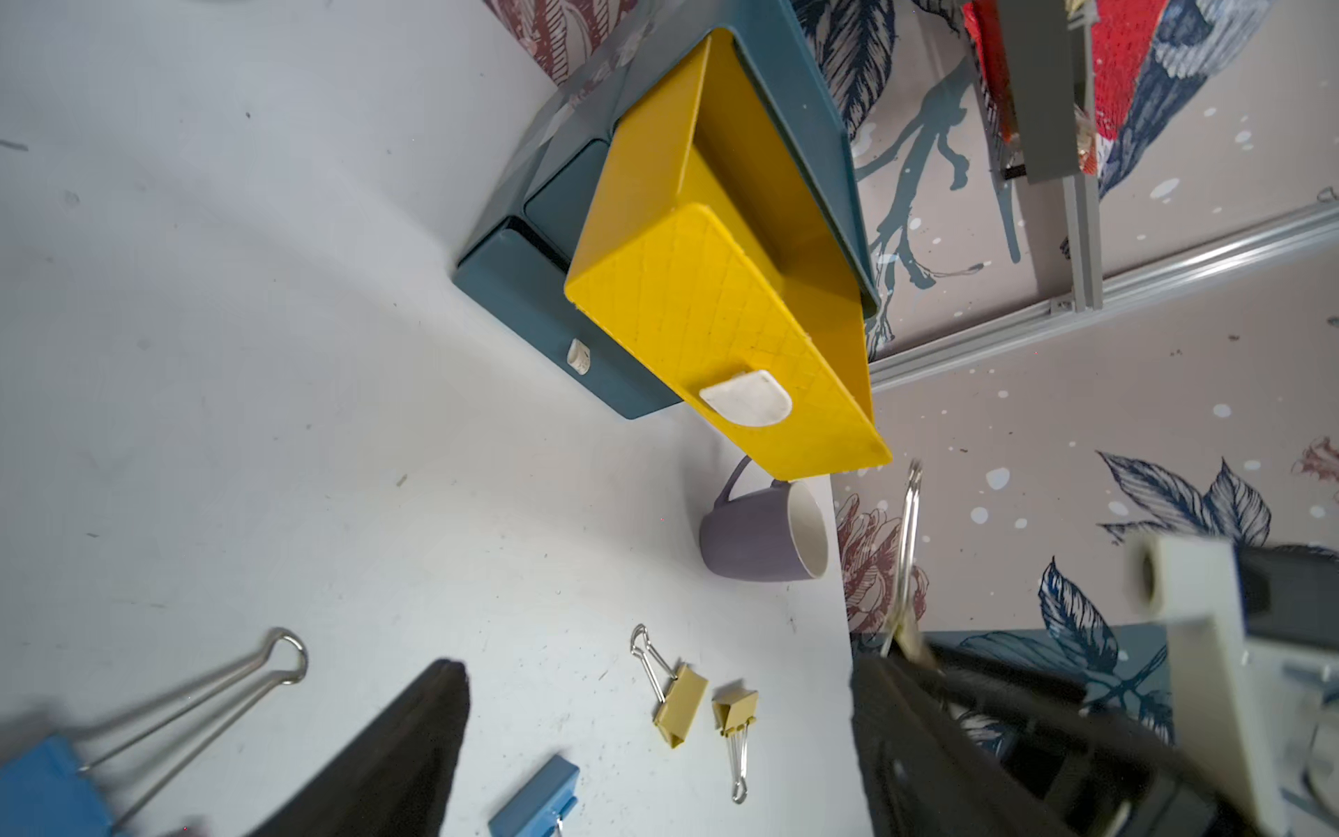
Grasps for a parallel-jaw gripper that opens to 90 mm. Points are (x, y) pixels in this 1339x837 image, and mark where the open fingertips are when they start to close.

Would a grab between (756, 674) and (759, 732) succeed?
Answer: No

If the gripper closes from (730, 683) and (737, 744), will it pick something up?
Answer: Yes

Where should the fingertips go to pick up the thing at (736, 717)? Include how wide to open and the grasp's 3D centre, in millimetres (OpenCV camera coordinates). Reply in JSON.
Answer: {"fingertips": [[730, 682], [737, 745]], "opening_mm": 48, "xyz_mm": [67, 264, 433]}

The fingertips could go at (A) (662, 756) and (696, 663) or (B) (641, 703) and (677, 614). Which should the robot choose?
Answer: A

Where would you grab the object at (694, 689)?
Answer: [[654, 748], [699, 664]]

